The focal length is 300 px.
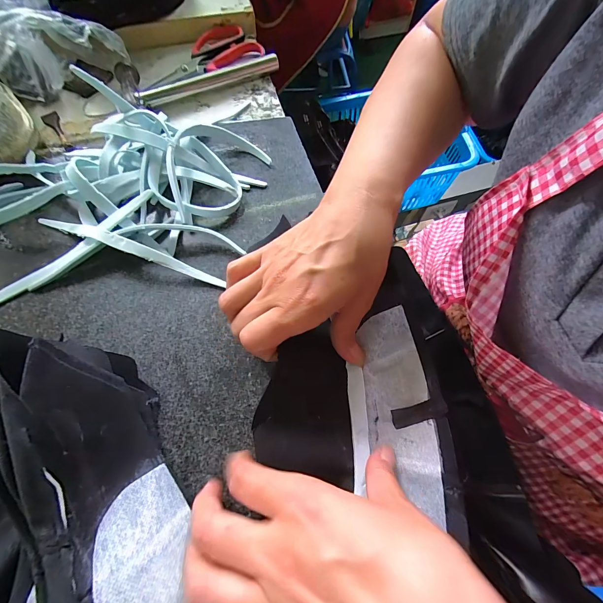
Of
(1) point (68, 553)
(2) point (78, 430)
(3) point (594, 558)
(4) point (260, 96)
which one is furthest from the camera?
(4) point (260, 96)

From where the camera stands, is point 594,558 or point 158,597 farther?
point 594,558

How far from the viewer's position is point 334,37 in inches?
33.80

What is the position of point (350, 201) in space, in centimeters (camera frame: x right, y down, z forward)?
(3.4, -6.8, 20.8)

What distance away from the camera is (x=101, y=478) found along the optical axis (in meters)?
0.187

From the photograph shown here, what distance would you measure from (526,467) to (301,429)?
226 millimetres

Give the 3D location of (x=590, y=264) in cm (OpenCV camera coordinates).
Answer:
(15.4, -2.0, 16.1)

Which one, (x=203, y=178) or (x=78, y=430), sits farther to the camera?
(x=203, y=178)

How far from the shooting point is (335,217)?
8.20 inches

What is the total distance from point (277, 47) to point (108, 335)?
0.944 meters

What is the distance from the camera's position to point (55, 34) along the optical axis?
0.358 meters

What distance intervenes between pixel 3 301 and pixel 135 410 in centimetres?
16.9

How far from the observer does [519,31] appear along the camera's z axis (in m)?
0.194

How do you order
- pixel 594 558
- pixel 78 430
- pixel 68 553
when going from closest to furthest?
pixel 68 553
pixel 78 430
pixel 594 558

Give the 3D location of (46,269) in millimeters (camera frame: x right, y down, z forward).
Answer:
(-237, -30, 281)

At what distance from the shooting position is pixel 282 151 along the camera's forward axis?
0.357 metres

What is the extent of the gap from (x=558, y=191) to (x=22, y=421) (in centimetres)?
31.2

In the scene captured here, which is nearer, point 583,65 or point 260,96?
point 583,65

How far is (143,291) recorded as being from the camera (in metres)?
0.279

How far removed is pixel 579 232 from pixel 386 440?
18.0cm

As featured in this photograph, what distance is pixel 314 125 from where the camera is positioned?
0.890 metres

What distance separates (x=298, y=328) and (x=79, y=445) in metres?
0.150

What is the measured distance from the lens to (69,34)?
35.2cm
